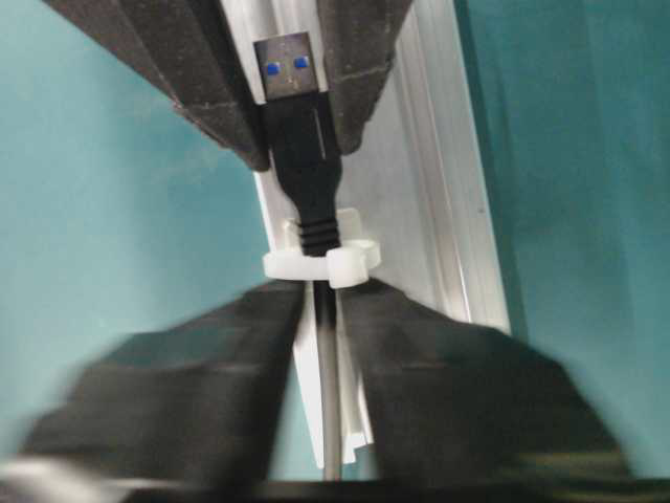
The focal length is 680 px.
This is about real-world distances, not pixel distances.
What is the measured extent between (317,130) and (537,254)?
95 millimetres

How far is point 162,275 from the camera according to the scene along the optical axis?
0.691 feet

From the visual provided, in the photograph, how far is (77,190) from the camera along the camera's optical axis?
207 mm

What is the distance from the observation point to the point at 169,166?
0.206 m

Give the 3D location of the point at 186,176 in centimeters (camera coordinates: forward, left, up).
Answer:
(20.6, 4.4, 2.6)

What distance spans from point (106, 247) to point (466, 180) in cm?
11.1

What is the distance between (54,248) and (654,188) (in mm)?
185

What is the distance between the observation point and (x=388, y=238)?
0.666ft

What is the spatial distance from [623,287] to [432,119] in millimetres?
80

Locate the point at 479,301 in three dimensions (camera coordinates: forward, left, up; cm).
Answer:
(20.3, -4.5, -1.2)

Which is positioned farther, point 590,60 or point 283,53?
point 590,60

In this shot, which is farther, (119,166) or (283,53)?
(119,166)

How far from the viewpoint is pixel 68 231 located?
8.23 inches

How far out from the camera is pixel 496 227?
0.685 feet

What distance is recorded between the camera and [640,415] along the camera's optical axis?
21.7 centimetres

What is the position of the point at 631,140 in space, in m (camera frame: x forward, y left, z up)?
(0.206, -0.091, 0.036)

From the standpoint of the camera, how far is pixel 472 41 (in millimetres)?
201

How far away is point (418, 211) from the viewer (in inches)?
7.91

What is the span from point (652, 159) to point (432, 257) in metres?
0.074

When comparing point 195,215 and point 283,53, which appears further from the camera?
point 195,215

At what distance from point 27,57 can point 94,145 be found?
31 mm
